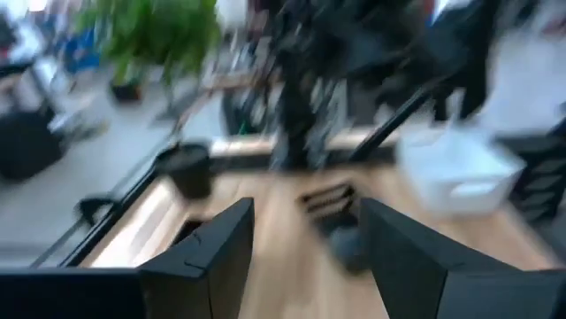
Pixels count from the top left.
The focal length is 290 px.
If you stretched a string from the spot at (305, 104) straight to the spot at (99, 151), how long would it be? 3.19 meters
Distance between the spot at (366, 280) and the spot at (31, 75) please 4.52 meters
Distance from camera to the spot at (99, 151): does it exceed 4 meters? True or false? false
